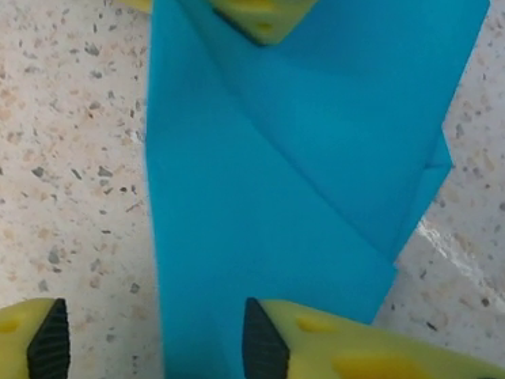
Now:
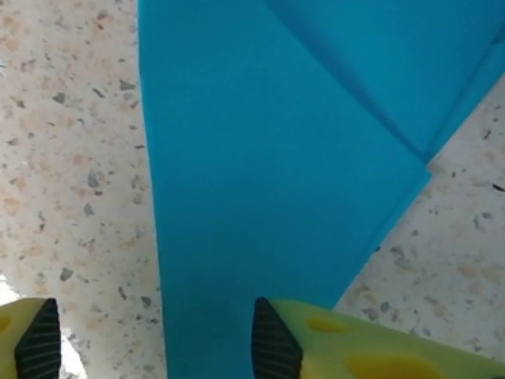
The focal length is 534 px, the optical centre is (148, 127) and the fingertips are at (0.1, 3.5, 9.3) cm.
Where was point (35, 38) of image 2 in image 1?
[28, 114]
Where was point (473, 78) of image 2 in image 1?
[413, 197]
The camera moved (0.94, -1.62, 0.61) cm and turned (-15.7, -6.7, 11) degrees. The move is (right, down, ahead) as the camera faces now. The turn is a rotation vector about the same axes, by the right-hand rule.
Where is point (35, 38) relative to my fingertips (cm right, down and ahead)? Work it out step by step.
In image 1: (28, 114)
Lens distortion: small
Without the rotation = (28, 114) rotated by (15.7, 6.7, -11) degrees = (74, -17)
Shift in y = -17 − 38 = -55 px
Pixels from centre = -17 − 127 = -144 px
Depth = (focal length × move down − pixels from centre × move ahead) ÷ shift = (534 × (-1.62) − (-144) × 0.61) ÷ (-55) = (-865.08 − (-87.84)) ÷ (-55) = -777.24 ÷ (-55) = 14.1 cm
Right of the camera = (x − centre x) × depth ÷ focal length = (35 − 148) × 14.1 ÷ 534 = -3.0 cm
Down from the camera = (y − centre y) × depth ÷ focal length = (38 − 127) × 14.1 ÷ 534 = -2.3 cm
Offset = (right, down, depth) − fingertips = (-3.0, -2.3, 14.1) − (0.1, 3.5, 9.3) = (-3.1, -5.8, 4.8) cm
Between the fingers? no
